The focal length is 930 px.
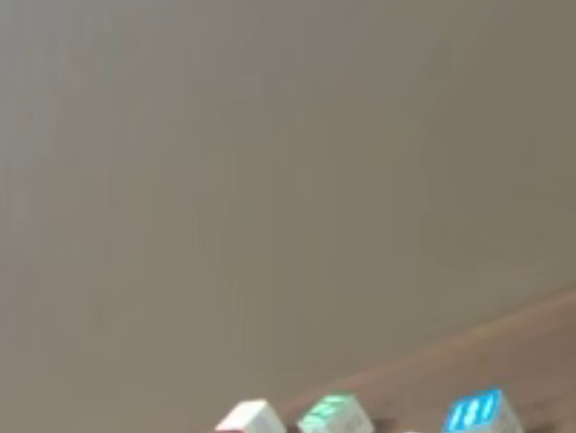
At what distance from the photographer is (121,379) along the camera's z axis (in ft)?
2.496

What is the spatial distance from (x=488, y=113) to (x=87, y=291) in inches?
13.07

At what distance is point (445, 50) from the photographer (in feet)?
1.934

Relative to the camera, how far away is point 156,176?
26.92 inches

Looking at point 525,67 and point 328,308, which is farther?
point 328,308

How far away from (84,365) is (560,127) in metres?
0.413

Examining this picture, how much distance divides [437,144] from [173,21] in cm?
18.5

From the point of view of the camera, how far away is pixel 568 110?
577 millimetres

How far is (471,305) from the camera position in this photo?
2.116 ft

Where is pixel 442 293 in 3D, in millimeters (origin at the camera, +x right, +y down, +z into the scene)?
(109, 54, 649)

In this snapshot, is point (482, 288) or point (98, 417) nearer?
point (482, 288)

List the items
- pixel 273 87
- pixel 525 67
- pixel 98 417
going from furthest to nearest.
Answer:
pixel 98 417 → pixel 273 87 → pixel 525 67

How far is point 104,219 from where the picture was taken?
0.709m

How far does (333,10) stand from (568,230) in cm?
20.7

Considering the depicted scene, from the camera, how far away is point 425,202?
62.9cm

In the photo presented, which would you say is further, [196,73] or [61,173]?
[61,173]

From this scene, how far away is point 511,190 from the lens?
1.991ft

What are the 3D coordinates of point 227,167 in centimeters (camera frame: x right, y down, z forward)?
(-3.7, -3.2, 66.5)

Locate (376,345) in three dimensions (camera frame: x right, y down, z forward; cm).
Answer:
(6.5, 9.4, 68.0)

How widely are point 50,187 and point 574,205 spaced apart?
369 mm

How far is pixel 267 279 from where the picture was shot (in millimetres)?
687

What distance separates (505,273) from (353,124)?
0.471 ft

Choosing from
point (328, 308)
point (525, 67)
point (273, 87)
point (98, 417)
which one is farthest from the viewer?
point (98, 417)
